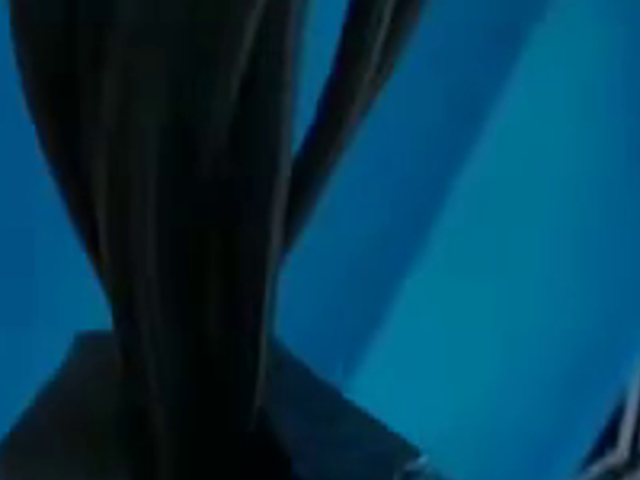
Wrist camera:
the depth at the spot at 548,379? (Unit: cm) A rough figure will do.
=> 30 centimeters
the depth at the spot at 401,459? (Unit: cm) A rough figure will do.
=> 8 centimeters
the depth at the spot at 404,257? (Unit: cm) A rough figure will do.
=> 31 centimeters
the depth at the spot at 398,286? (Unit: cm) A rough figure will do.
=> 32 centimeters
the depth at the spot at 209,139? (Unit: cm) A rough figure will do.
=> 8 centimeters
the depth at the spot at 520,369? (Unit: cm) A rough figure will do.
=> 30 centimeters
